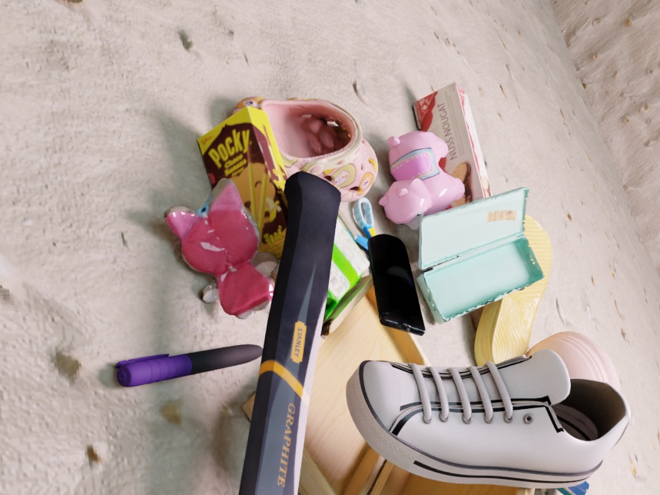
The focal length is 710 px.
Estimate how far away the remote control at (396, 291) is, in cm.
69.4
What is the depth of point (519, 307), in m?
0.93
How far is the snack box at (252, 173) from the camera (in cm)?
57.8
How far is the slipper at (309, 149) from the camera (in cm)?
69.8
